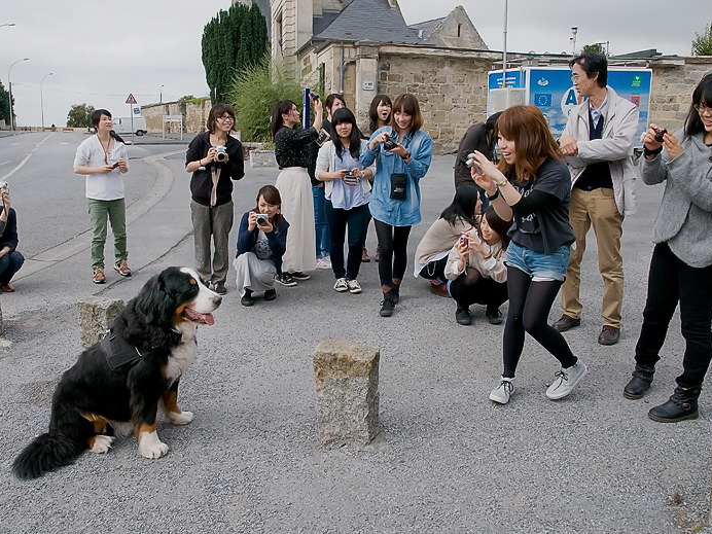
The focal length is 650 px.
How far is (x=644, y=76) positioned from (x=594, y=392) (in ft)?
52.4

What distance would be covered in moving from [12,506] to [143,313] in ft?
3.57

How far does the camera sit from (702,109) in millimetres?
3598

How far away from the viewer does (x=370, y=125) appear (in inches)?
256

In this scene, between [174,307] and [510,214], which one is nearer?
[174,307]

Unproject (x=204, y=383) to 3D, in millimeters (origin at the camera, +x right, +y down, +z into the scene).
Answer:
(-1058, 811, 4548)

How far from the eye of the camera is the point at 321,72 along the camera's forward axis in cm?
2379

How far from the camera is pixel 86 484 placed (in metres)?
3.28

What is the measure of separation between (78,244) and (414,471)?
745 centimetres

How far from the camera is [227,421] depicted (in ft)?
13.1

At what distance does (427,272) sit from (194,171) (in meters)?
2.60

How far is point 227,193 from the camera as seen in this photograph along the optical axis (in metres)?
6.80

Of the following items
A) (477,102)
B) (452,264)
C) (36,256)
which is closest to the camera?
(452,264)

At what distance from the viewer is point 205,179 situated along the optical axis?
6.63m

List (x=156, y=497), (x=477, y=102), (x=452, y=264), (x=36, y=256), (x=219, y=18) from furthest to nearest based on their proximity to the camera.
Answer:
(x=219, y=18) → (x=477, y=102) → (x=36, y=256) → (x=452, y=264) → (x=156, y=497)

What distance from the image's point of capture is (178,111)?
5888 centimetres

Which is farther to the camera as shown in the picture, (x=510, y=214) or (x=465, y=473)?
(x=510, y=214)

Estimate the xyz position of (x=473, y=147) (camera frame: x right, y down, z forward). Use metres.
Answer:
(1.17, -1.19, 6.45)

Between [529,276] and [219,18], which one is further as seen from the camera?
[219,18]

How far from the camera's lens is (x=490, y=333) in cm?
554

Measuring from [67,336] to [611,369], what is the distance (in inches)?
171

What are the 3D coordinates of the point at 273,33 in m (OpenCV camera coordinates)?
(-4.52, -12.75, 35.57)

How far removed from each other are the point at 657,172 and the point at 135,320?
3135mm
